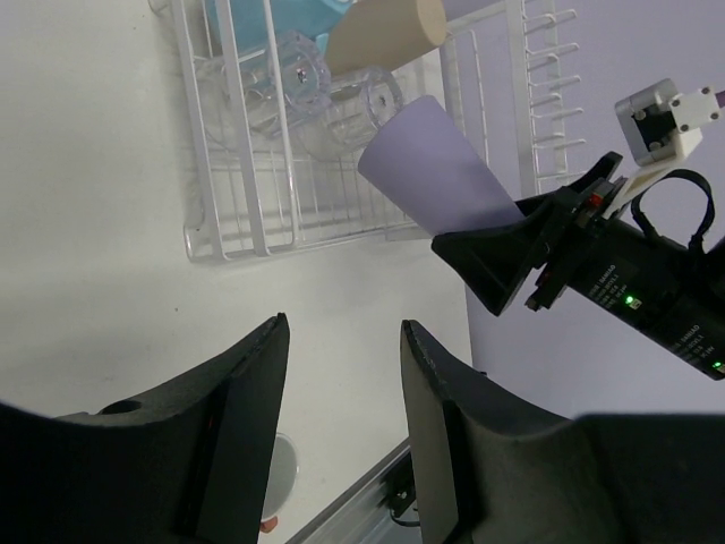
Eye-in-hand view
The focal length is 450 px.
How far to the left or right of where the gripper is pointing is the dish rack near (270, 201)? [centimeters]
9.7 cm left
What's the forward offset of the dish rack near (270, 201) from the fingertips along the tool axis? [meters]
0.289 m
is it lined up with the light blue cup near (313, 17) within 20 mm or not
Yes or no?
No
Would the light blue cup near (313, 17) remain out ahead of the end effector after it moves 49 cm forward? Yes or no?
No
